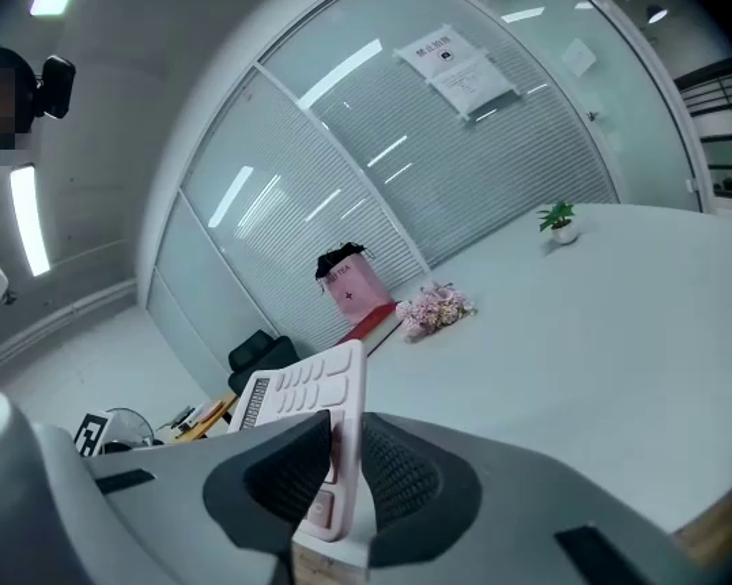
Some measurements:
How far back from the lens is the point at (211, 206)?
Answer: Approx. 123.3 cm.
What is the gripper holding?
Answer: A pale pink calculator.
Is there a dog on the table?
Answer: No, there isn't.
How far would I have to move to get from the keypad located at (313, 393) to the point at (502, 294) in a straight line?
Answer: Approx. 44.8 cm.
How far away from the viewer does the point at (346, 404) sit?
Answer: Approx. 11.0 cm.
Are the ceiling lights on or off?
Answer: They are on.
For this photo, is the keypad located at (313, 393) or the point at (358, 155) closer to the camera?
Answer: The keypad located at (313, 393).
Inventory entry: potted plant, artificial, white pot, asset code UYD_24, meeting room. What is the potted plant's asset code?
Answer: The potted plant's asset code is UYD_24.
